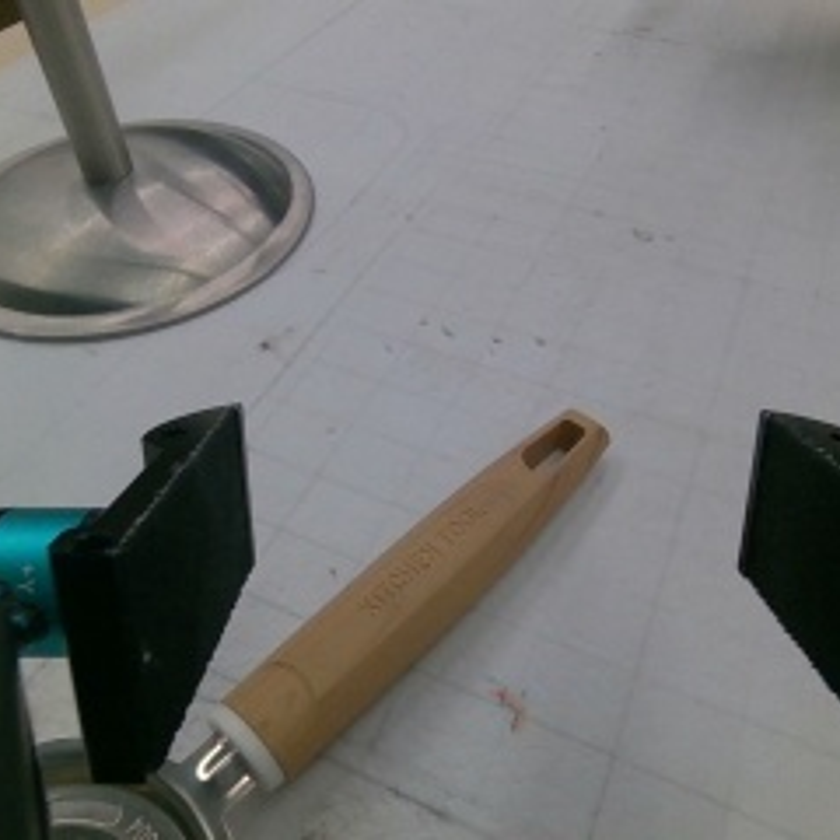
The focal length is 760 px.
I'm about to grab the handle. How wide is it? Measure in centimeters. Round it. Just the number.
2
Report the depth value at the handle. Measure in centimeters. Round it. Just the number.
17
Estimate the physical length of the handle from the picture. Measure in centimeters. Round it. Just the number.
13
